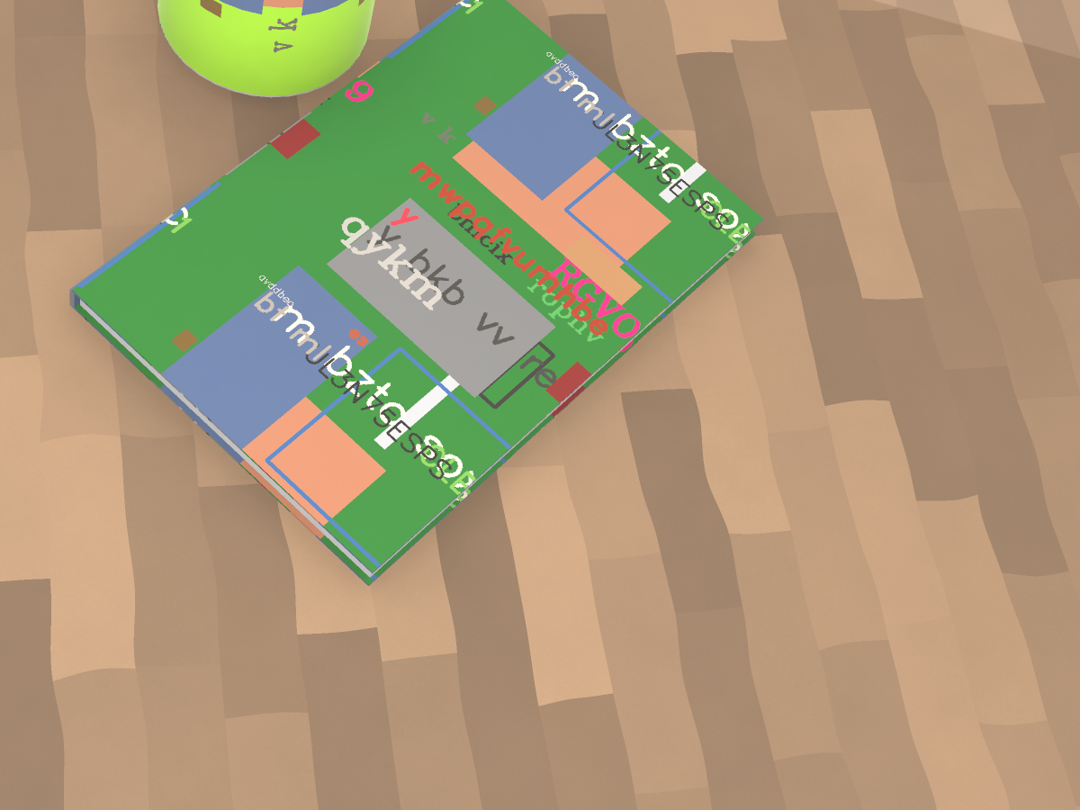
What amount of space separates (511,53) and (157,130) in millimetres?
128

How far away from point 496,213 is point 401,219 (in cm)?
3.3

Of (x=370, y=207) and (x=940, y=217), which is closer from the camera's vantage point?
(x=370, y=207)

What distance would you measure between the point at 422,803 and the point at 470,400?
0.429 ft

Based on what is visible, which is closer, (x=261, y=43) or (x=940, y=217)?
(x=261, y=43)

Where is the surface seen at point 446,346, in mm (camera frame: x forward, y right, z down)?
(673, -30, -19)

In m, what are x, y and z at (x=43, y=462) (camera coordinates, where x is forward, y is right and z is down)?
(0.639, -0.152, 0.018)

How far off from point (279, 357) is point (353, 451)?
40 millimetres

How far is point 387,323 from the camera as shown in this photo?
2.209 feet

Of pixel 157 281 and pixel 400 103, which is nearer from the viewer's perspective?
pixel 157 281

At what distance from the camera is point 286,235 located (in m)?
0.682

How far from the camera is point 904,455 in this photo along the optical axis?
70.0 centimetres

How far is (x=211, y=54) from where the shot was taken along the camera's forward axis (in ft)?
2.298

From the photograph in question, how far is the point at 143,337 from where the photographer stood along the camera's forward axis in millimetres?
654

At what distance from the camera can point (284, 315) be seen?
667 mm

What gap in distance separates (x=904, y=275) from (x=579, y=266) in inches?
4.79

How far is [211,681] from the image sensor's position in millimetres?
616

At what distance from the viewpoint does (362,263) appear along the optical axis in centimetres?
68.2

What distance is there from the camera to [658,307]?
0.697 meters

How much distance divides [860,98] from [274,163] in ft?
0.734

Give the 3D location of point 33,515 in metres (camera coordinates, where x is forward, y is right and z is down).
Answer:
(0.630, -0.153, 0.033)
